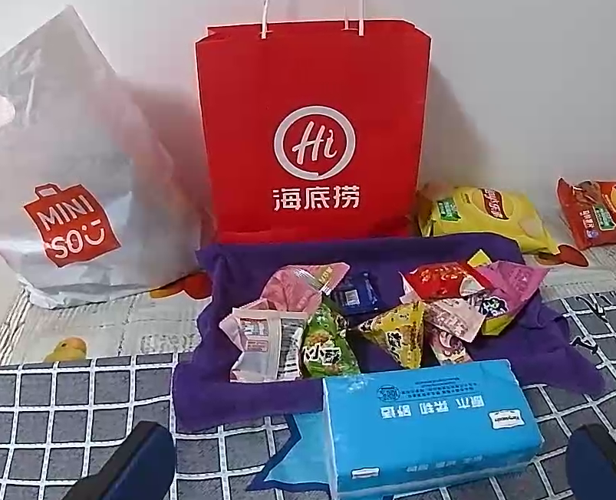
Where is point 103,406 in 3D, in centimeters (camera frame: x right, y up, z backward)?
(-19.6, -14.0, -39.7)

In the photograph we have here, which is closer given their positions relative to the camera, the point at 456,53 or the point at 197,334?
the point at 197,334

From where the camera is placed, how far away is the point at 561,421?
362 mm

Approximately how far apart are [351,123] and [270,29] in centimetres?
15.4

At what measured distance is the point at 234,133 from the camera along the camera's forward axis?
0.47 m

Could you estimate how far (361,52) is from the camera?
0.43m

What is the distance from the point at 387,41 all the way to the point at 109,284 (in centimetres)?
39.9

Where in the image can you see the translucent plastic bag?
(50, 158)

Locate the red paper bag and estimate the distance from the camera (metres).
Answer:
[314,128], 0.478 metres

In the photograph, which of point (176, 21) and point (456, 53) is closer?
point (176, 21)

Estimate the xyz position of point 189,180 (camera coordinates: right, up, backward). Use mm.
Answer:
(-155, 91, -596)

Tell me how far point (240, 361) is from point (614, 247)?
22.23 inches

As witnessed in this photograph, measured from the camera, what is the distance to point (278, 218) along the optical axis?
0.54 m

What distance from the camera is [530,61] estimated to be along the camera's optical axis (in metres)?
0.56

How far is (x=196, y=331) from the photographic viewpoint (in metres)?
0.48

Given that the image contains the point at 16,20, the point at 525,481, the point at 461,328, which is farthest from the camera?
the point at 16,20

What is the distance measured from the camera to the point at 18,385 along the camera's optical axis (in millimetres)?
398

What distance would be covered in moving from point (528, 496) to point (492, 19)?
21.63 inches

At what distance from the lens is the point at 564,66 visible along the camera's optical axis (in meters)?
0.56
